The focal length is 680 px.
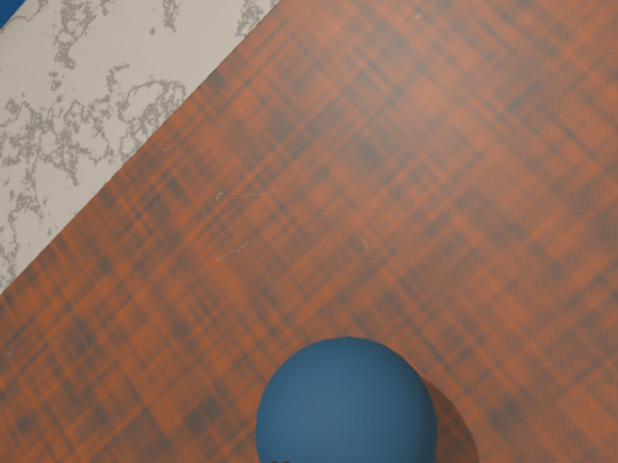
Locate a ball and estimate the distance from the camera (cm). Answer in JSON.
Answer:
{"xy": [350, 421], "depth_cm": 18.8}

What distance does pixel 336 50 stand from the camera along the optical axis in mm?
262

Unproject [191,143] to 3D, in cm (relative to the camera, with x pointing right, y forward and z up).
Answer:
(-4.9, 28.3, 3.7)

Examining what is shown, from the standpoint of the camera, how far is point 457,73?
0.242m

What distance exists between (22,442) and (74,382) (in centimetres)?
3.6

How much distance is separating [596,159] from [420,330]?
0.083 m

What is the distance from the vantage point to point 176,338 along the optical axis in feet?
0.903

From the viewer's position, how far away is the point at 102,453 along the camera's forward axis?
282 mm

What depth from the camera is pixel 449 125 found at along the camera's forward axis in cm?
24.1

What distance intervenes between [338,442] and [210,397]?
9.2 cm

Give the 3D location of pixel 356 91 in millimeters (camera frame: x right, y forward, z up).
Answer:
(18, 257, 53)

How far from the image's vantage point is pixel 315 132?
10.31 inches

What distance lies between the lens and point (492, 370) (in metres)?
0.226

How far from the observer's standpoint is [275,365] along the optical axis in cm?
25.7
